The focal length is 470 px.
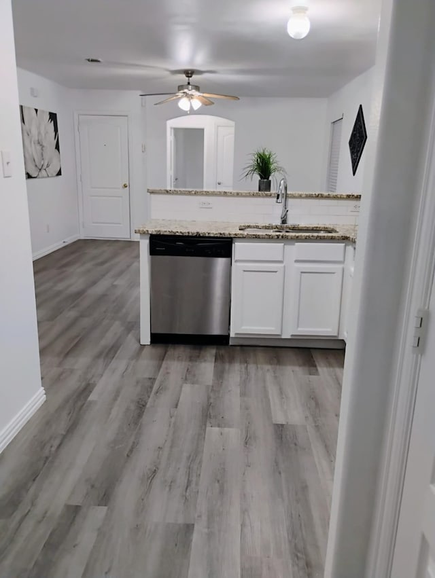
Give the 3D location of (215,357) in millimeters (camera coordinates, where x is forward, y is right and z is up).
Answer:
(3363, -12, -493)

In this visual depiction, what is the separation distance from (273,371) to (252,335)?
408mm

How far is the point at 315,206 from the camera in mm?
3824

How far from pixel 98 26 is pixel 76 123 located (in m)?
3.78

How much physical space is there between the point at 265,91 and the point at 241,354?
4.99 meters

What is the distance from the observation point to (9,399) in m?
2.28

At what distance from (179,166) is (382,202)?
29.3 ft

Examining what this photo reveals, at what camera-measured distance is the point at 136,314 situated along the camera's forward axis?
4184 millimetres

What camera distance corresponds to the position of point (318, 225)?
377 centimetres

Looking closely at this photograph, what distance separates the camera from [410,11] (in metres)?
0.96

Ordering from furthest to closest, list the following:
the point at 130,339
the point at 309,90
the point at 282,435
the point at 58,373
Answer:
the point at 309,90 > the point at 130,339 > the point at 58,373 > the point at 282,435

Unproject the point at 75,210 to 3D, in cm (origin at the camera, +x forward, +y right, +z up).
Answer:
(761, -230, 127)

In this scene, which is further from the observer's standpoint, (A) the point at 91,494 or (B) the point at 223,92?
(B) the point at 223,92

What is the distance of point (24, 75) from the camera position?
572cm

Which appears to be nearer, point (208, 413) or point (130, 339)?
point (208, 413)

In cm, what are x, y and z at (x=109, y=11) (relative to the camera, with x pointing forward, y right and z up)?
(339, -78, 201)

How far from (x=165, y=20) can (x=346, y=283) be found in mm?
2415

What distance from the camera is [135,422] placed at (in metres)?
2.48

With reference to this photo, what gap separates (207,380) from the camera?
301 cm

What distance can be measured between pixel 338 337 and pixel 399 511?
2.41 metres

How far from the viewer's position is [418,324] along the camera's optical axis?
1012 mm

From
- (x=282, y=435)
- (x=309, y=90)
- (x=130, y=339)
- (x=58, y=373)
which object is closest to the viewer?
(x=282, y=435)

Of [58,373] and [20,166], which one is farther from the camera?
[58,373]
